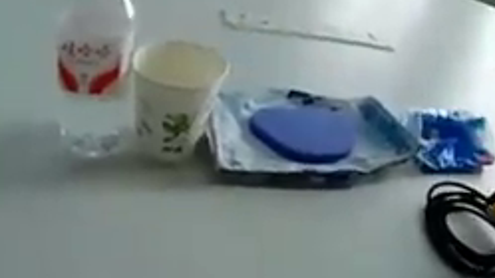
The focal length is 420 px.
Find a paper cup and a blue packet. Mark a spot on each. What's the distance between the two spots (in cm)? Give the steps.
Paper cup: pixel (179, 76), depth ≈ 31.0 cm
Blue packet: pixel (454, 136), depth ≈ 45.1 cm
Gap across the image ≈ 30.1 cm
Depth gap = 45.1 - 31.0 = 14.1 cm
Total distance = √(gap across the image² + depth gap²) = √(30.1² + 14.1²) = 33.2 cm
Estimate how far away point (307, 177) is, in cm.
35.4
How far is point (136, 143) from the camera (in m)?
0.340
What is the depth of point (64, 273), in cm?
23.6
